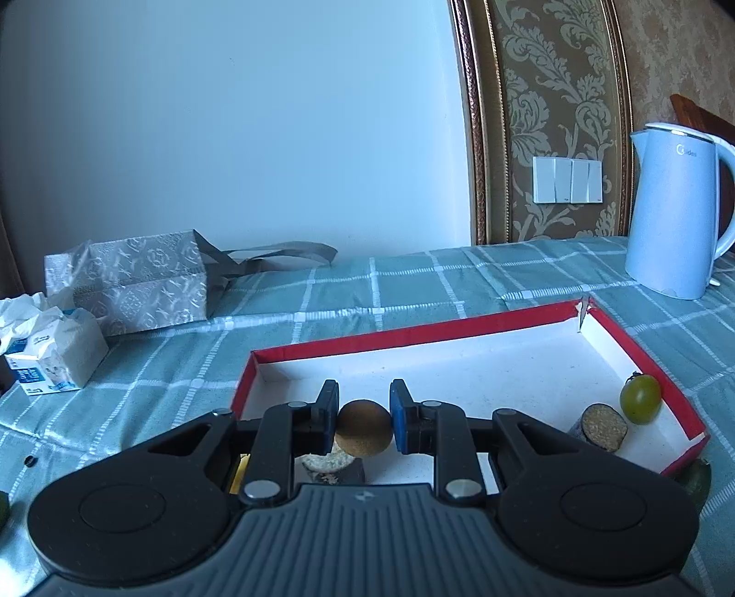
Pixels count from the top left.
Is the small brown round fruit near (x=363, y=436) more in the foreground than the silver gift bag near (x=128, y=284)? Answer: yes
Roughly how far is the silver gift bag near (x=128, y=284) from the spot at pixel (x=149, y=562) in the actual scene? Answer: The silver gift bag near (x=128, y=284) and the spot at pixel (x=149, y=562) sit about 457 mm from each other.
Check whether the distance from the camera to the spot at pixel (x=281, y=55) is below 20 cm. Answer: no
